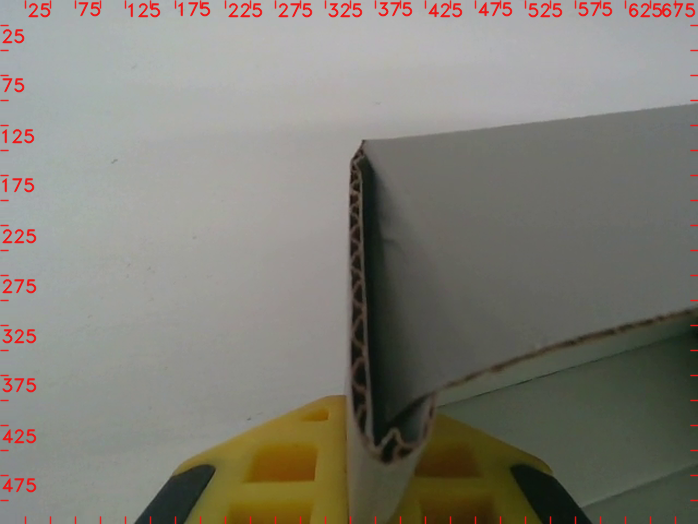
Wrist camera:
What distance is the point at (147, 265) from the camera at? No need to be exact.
roughly 213 mm
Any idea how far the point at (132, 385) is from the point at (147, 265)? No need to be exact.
roughly 59 mm
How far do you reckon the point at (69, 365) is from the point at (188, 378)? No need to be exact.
roughly 51 mm
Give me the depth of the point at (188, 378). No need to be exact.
roughly 193 mm
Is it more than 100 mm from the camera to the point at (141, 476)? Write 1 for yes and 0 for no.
1
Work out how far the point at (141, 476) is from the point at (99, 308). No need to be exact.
roughly 78 mm
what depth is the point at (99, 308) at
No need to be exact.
roughly 199 mm
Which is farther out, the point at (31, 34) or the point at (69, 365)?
the point at (31, 34)
